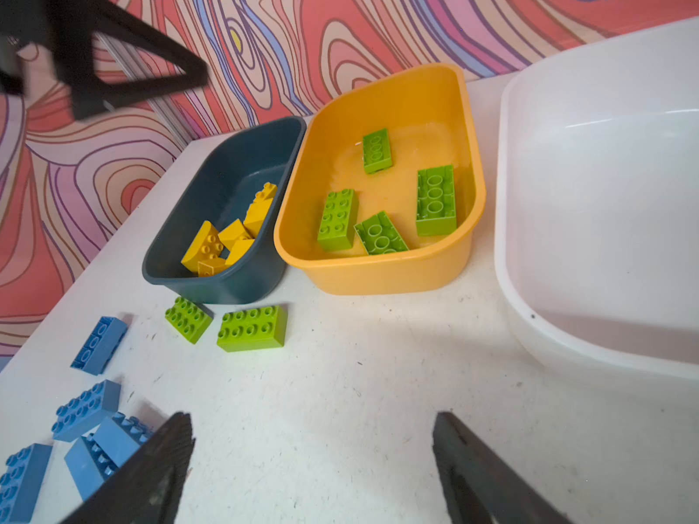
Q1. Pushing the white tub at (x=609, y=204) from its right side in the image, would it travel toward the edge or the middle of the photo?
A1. the middle

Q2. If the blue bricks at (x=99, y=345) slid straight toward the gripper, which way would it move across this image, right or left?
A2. right

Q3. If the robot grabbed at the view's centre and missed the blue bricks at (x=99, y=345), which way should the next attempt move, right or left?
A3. left

